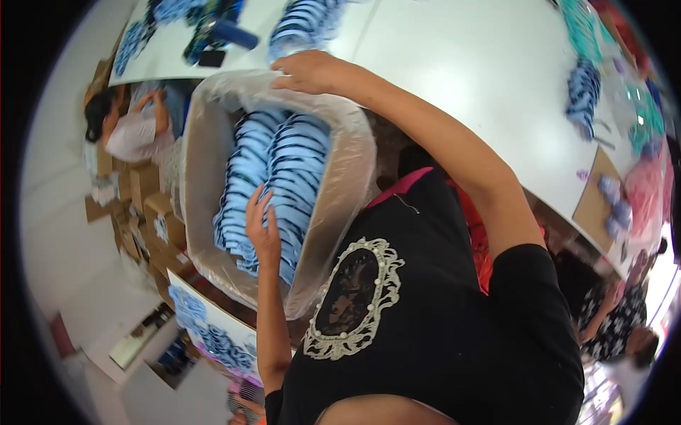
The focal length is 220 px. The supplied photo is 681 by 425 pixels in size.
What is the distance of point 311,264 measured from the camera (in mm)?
482

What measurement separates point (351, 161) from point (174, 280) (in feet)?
5.419

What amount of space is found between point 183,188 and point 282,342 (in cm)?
45.8

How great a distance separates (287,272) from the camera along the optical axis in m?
0.612

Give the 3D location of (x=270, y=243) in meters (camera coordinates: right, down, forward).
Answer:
(-0.167, 0.058, 0.414)

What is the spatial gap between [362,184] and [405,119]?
0.247 metres

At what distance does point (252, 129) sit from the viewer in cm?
50.8

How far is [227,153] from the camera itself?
21.52 inches

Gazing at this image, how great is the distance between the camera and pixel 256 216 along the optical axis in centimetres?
40.5

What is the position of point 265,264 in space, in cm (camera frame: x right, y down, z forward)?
(-18.4, 10.1, 41.9)

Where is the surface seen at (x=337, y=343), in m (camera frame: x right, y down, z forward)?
(-0.020, 0.148, 0.221)

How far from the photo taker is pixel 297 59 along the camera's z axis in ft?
0.795

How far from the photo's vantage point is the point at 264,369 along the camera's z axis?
0.348 m

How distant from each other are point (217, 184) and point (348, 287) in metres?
0.526

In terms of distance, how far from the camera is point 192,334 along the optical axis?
1417 millimetres

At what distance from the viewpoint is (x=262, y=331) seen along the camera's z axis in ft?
1.270
